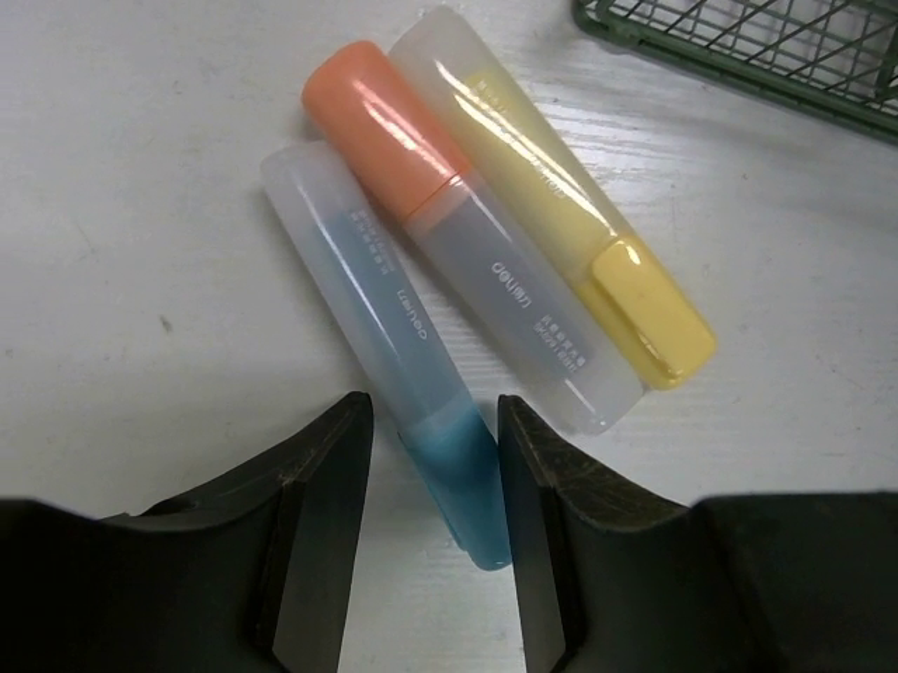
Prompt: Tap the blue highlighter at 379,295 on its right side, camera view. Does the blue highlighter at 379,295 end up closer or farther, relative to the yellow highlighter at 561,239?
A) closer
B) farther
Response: B)

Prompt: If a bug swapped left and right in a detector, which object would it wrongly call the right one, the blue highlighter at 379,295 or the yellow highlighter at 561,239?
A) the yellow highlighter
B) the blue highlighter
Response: B)

